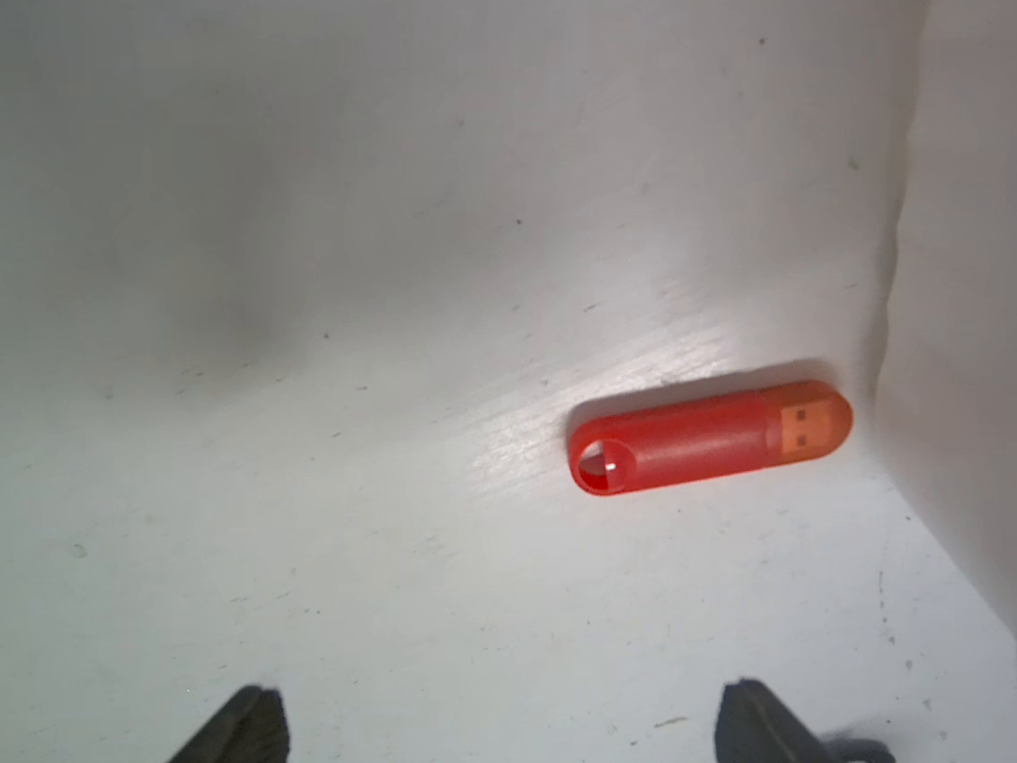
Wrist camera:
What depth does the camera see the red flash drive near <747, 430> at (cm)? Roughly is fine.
roughly 13 cm
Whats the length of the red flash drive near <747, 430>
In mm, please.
roughly 64 mm
